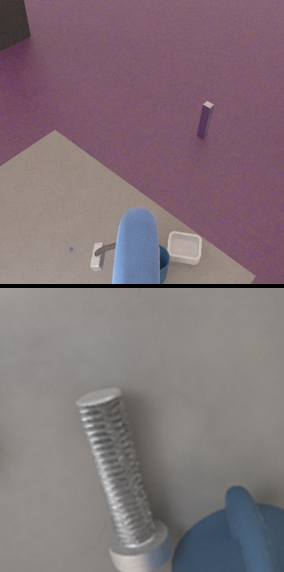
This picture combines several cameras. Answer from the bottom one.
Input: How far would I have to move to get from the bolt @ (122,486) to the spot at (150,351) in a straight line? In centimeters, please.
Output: 6.1
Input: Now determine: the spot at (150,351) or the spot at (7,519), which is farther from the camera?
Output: spot at (7,519)
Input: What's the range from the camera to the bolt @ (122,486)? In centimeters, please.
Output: 15.9
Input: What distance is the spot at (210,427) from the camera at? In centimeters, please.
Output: 17.4
